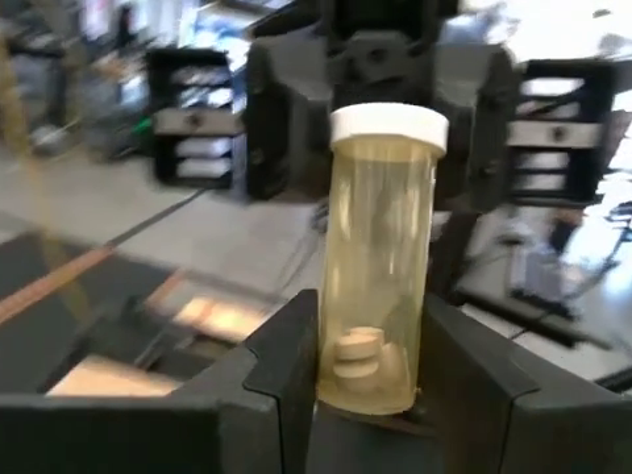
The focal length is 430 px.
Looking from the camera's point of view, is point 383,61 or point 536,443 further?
point 383,61

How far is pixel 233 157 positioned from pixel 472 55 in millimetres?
100

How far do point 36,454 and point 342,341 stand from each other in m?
0.063

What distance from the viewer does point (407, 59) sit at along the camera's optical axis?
0.168 metres

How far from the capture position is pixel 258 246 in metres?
3.145

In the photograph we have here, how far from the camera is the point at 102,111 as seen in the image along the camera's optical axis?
12.955 ft

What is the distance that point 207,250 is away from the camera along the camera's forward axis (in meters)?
2.872

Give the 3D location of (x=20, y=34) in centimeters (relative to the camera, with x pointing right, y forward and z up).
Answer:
(-246.5, 356.4, 168.5)

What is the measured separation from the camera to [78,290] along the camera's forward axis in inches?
83.35

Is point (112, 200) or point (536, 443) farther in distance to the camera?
point (112, 200)

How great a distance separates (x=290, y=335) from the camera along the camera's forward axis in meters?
0.082

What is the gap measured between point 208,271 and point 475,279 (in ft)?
6.106

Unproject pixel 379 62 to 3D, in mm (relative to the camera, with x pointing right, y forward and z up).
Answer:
(25, 168, 69)

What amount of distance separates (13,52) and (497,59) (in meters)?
4.571

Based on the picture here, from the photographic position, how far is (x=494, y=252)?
127.6 cm

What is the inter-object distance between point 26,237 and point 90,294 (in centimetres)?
74.5

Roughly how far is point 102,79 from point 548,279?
4.049 m

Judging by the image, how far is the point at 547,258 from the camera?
1.282 meters

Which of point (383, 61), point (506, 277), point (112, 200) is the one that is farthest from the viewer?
point (112, 200)

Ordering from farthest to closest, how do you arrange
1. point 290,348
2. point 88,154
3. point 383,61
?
point 88,154 → point 383,61 → point 290,348

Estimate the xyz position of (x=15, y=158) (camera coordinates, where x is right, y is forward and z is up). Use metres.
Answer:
(-2.521, 3.577, 0.656)

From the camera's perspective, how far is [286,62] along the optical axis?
0.148 meters

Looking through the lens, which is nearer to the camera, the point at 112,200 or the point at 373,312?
the point at 373,312
